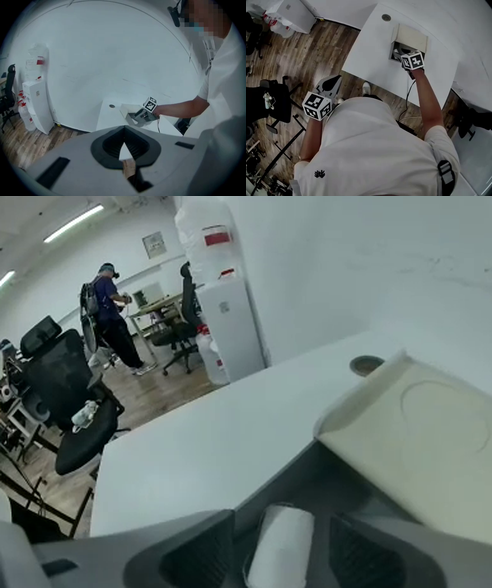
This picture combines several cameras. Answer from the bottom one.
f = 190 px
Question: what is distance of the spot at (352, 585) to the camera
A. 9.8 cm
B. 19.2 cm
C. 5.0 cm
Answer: C.

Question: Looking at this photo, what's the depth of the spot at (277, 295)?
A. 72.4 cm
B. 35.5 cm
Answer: A.

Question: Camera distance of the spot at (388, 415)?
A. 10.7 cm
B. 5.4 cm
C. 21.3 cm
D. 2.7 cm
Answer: A.

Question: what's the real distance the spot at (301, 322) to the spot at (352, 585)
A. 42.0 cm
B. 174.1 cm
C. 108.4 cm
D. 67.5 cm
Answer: D.

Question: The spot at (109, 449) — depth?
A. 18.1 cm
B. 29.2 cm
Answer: B.

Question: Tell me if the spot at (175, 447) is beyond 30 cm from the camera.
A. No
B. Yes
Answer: A.

